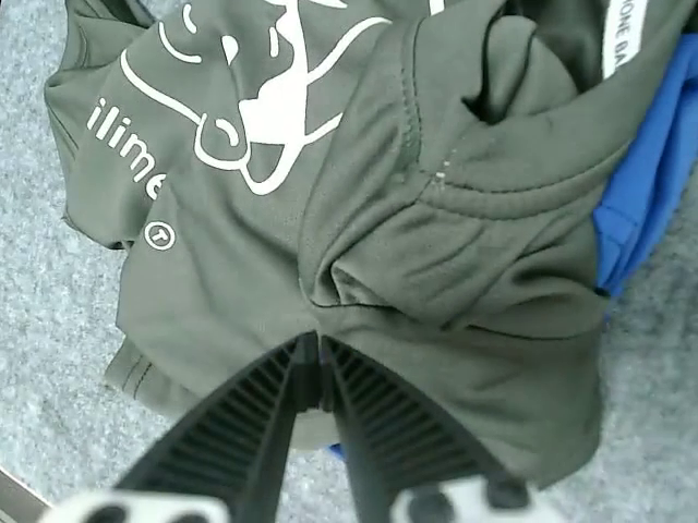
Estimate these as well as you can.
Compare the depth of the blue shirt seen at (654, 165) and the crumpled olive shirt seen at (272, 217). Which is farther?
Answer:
crumpled olive shirt
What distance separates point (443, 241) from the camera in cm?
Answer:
12.2
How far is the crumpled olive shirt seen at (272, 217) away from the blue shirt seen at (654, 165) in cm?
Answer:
11.4
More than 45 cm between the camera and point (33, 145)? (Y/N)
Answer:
N
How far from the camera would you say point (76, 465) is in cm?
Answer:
26.0
